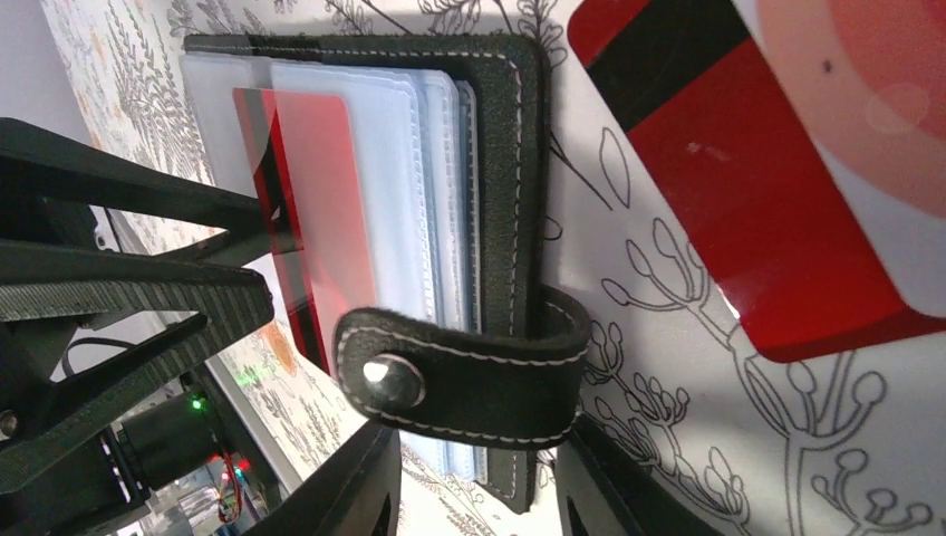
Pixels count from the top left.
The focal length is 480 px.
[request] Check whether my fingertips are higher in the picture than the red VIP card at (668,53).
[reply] No.
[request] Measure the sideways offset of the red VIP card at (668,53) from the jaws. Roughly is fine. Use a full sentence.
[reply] The side offset from the fingertips to the red VIP card at (668,53) works out to 0.02 m right.
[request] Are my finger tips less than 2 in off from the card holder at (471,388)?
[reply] Yes.
